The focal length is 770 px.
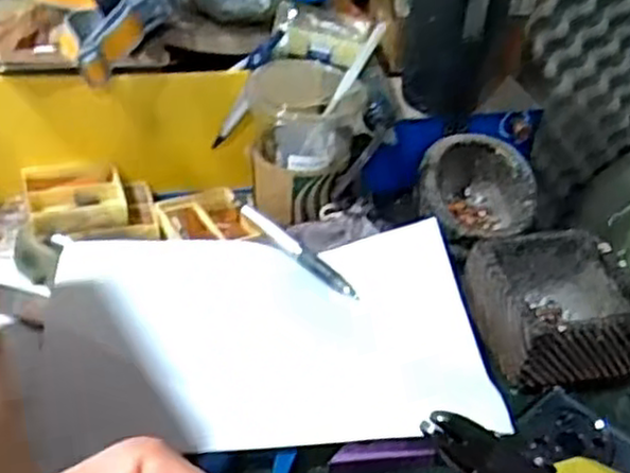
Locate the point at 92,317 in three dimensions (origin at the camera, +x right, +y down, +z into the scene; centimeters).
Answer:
(-15.3, 5.7, 51.9)

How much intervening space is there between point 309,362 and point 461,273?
14.5 cm

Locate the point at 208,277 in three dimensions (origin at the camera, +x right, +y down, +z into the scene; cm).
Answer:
(-8.0, 3.2, 57.2)

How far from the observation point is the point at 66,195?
2.064ft

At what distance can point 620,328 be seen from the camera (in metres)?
0.514

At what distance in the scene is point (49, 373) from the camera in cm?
48.7

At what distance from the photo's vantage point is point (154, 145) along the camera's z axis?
66.3 cm

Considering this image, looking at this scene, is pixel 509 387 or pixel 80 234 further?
pixel 80 234

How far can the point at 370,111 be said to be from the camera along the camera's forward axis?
62.2 centimetres

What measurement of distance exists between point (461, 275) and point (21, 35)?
42.2 centimetres

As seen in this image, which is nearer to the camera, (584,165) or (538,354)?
(538,354)

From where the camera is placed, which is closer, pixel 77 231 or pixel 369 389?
pixel 369 389

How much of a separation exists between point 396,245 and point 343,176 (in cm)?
6.9

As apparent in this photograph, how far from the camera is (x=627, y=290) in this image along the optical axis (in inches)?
21.66

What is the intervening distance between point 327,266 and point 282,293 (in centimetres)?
4.6

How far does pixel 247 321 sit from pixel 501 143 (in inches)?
11.05

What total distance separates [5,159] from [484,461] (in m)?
0.577

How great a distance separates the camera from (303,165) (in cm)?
60.9

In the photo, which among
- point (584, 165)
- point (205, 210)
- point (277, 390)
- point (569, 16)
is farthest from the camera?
point (584, 165)

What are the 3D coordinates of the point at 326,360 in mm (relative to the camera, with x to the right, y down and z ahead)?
(7, 88, 530)

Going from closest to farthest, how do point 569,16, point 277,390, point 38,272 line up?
point 277,390, point 38,272, point 569,16

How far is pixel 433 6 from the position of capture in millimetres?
629

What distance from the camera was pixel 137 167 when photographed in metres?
0.672
